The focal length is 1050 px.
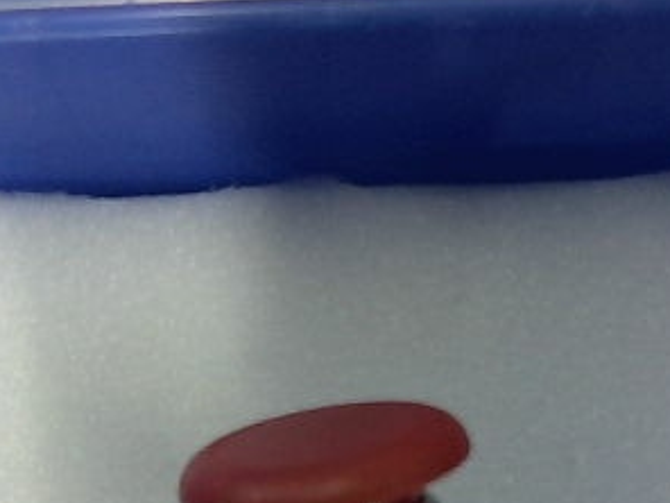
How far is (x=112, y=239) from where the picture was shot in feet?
0.641

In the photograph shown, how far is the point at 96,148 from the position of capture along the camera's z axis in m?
0.188

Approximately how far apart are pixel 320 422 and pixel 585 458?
6.6 cm

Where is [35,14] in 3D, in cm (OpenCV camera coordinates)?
(-4.5, -3.5, 16.1)

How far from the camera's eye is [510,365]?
0.648ft

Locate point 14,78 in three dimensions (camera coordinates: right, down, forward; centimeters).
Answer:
(-5.1, -2.8, 17.0)

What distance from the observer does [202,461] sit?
15.1 centimetres

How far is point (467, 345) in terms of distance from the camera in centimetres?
19.7

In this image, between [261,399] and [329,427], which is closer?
[329,427]

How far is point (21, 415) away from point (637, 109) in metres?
0.124

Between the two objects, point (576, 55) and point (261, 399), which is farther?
point (261, 399)

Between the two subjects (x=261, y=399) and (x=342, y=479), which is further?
(x=261, y=399)

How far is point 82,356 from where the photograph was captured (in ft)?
0.638

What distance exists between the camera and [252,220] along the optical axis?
0.645 feet

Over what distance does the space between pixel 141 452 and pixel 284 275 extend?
1.69 inches

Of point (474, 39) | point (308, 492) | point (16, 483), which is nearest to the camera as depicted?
point (308, 492)

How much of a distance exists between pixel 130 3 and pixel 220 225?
4.9cm

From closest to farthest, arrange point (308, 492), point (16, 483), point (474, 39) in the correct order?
point (308, 492) → point (474, 39) → point (16, 483)

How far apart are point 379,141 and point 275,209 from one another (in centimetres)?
2.3

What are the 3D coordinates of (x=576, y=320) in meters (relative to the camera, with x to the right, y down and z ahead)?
(0.045, 0.013, 0.198)

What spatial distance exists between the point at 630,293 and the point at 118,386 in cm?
9.8

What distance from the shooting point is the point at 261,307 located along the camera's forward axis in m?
0.196

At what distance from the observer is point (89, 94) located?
0.572ft
